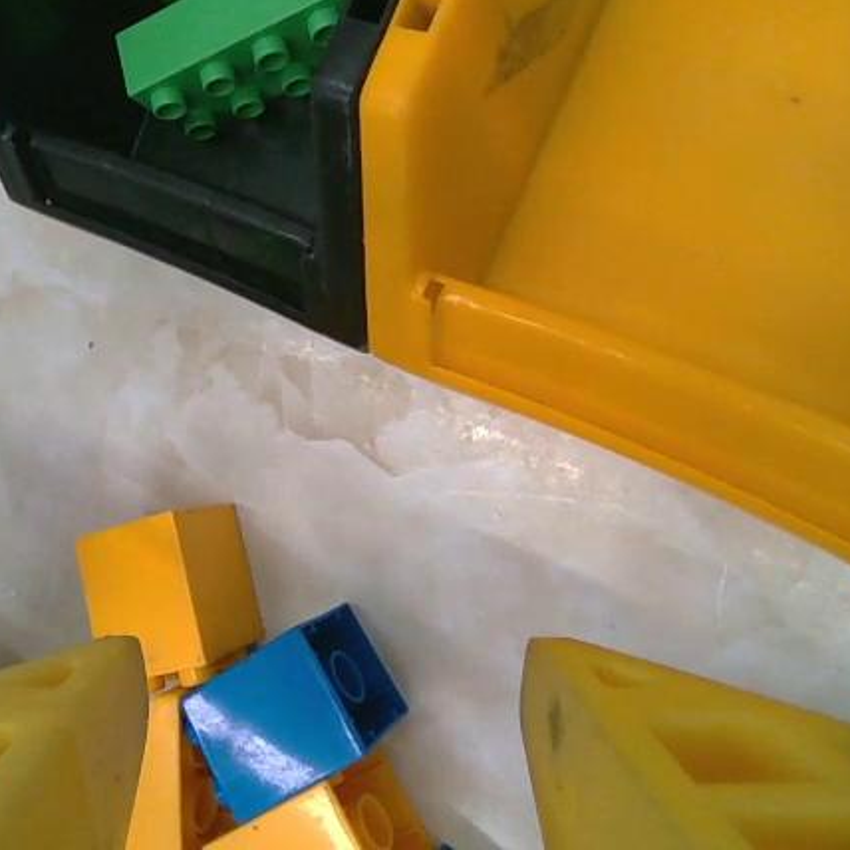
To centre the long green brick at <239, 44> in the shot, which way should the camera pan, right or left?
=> left
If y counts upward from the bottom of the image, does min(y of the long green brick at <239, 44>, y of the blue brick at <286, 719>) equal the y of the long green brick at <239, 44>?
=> no
